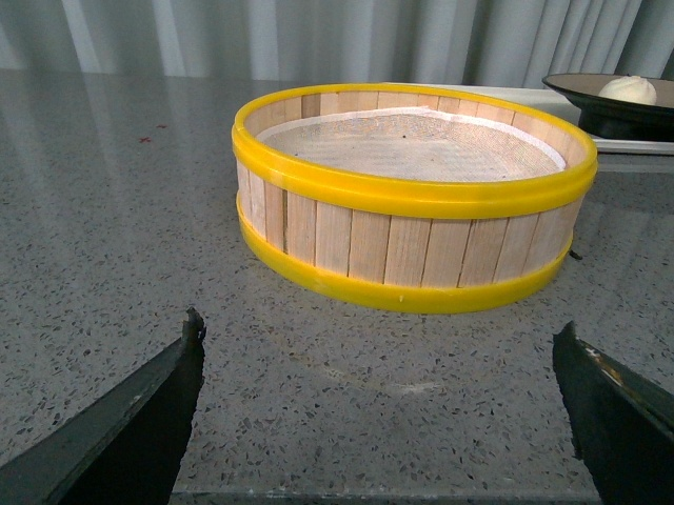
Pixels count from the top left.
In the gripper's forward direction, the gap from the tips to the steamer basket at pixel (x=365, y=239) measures 9.0cm.
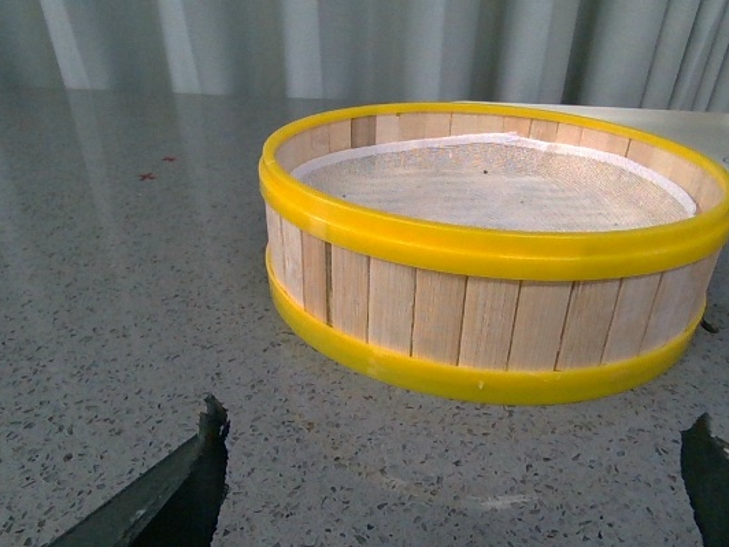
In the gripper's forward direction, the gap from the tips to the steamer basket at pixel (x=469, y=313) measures 8.6cm.
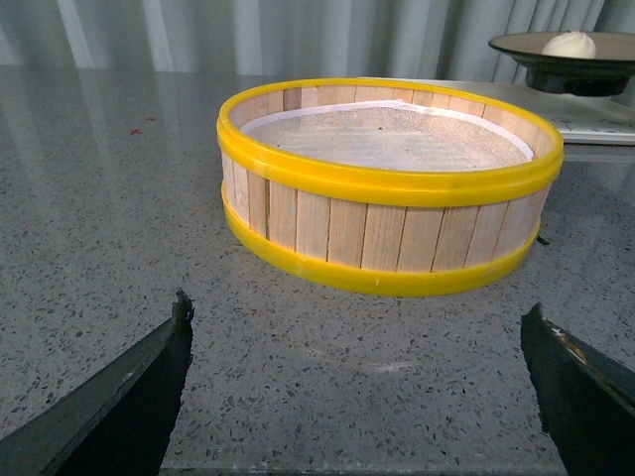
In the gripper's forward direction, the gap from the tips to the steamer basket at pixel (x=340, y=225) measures 9.0cm.
